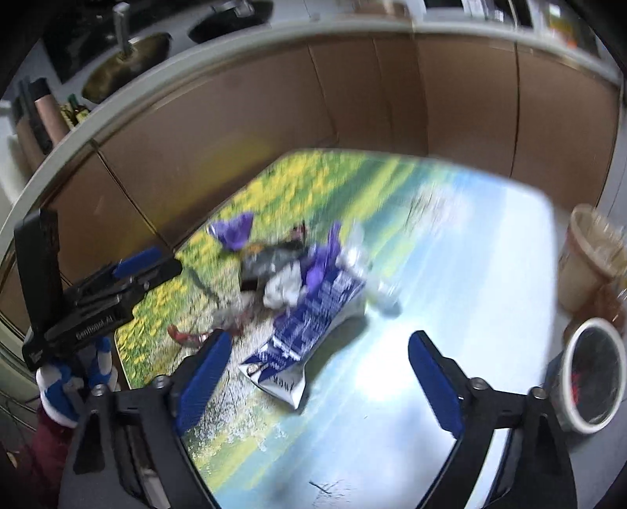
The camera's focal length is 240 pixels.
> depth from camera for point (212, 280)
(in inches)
13.4 in
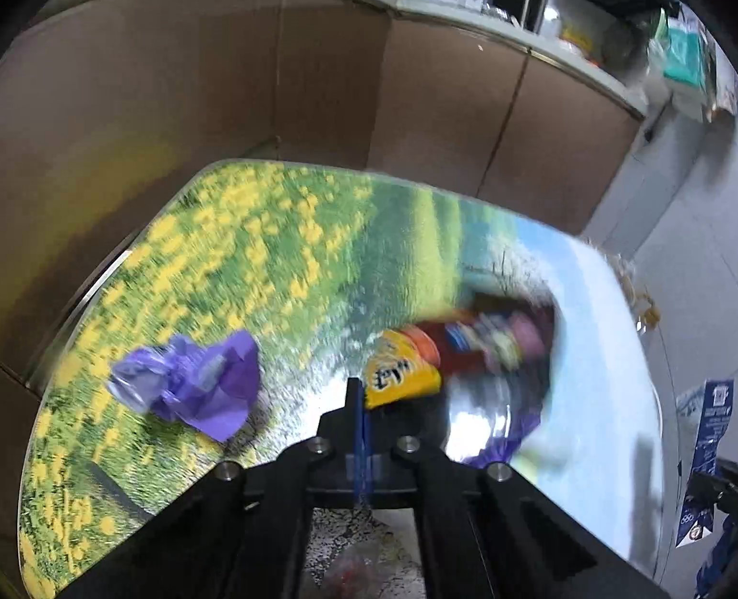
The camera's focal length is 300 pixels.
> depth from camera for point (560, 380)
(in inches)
7.9 in
